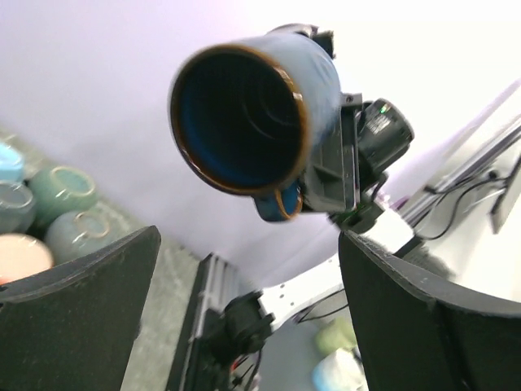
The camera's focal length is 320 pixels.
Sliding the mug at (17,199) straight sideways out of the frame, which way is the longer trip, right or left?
right
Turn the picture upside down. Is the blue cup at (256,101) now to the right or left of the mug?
left
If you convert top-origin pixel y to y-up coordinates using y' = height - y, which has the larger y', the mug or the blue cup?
the blue cup
